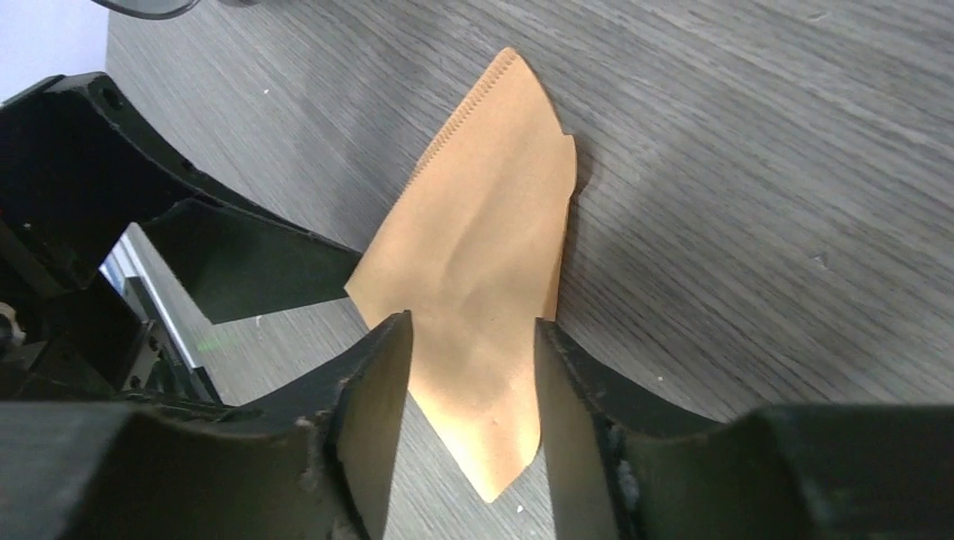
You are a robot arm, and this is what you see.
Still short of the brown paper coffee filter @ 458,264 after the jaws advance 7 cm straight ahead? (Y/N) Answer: N
